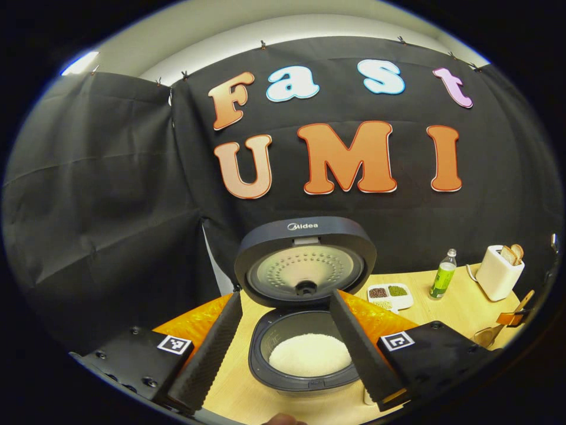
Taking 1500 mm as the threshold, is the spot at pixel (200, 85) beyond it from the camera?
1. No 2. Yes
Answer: 1.
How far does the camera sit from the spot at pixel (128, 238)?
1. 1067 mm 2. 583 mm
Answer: 2.
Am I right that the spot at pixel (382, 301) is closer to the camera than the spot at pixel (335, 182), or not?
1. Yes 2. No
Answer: 1.
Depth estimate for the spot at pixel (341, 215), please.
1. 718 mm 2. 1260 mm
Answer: 1.
